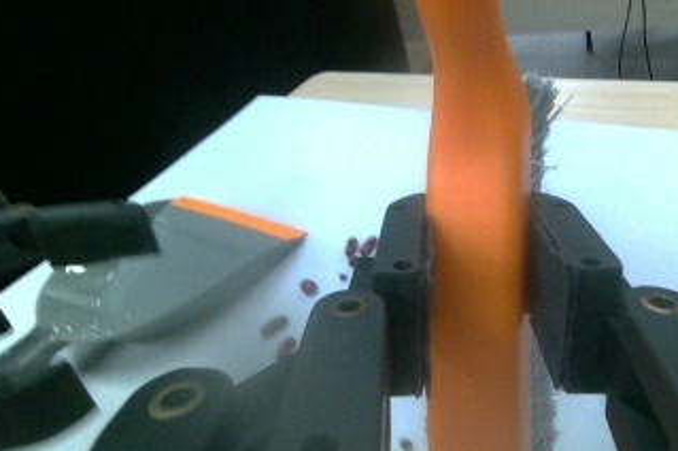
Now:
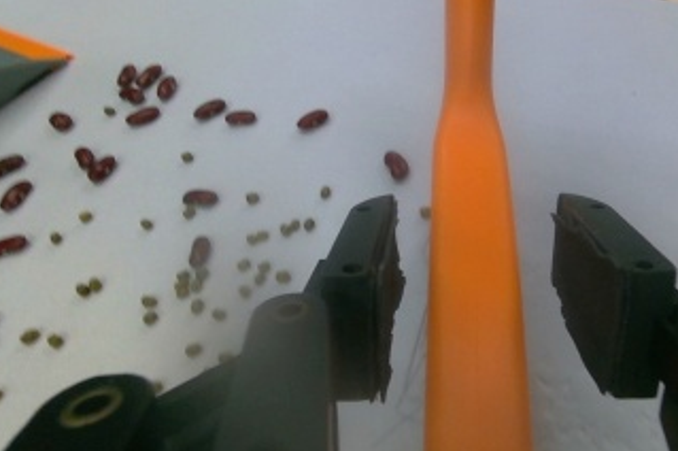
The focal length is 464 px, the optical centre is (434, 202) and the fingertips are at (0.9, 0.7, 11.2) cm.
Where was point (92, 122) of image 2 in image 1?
[331, 286]
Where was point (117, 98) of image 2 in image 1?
[347, 266]
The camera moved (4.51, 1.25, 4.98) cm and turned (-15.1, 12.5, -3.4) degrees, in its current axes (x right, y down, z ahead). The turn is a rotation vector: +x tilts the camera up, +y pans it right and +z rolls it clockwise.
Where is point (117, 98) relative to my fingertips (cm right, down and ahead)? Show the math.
Same point in image 1: (347, 266)
Lens distortion: small
With the camera's turn undone = (347, 266) rotated by (15.1, -12.5, 3.4) degrees = (235, 134)
Disparity in x = 235 - 117 = 118 px
Pixels from centre = 235 - 434 = -199 px
Depth = (focal length × move right - pixels from centre × move ahead) / disparity = (464 × 4.51 - (-199) × 4.98) / 118 = (2092.64 - (-991.02)) / 118 = 3083.66 / 118 = 26.1 cm
Right of the camera ≈ -18.0 cm
Down from the camera ≈ -5.9 cm
Offset = (right, down, depth) - fingertips = (-18.0, -5.9, 26.1) - (0.9, 0.7, 11.2) = (-18.9, -6.6, 14.9) cm
Would the fingertips close on that exact spot? no
